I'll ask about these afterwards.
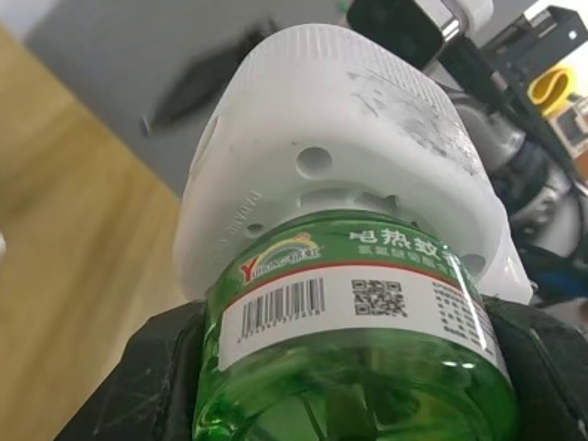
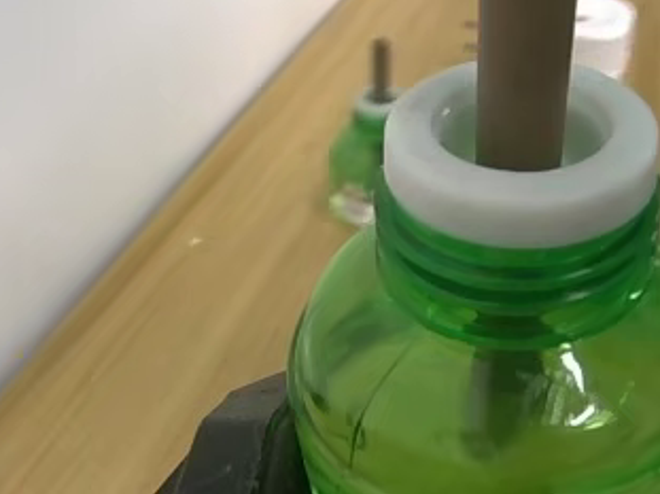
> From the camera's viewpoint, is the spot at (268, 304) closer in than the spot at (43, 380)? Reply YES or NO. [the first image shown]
YES
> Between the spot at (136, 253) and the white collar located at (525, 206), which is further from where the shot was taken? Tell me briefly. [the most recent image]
The spot at (136, 253), it's more distant.
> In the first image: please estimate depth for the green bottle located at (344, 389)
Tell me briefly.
Roughly 0.065 m from the viewpoint.
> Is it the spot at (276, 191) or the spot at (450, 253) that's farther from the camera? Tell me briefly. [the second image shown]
The spot at (276, 191) sits farther back.
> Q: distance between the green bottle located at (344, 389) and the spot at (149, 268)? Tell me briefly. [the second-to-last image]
0.447 m
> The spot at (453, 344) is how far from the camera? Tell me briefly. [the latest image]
Roughly 0.067 m.
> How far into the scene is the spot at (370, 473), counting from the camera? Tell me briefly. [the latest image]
Around 0.071 m.
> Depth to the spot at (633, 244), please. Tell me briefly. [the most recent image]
Roughly 0.063 m.
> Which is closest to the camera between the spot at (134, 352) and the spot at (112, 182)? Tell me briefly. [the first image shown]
The closer one is the spot at (134, 352).
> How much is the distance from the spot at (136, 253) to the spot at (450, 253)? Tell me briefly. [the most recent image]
Somewhere around 0.320 m.
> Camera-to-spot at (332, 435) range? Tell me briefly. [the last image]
Roughly 0.073 m from the viewpoint.
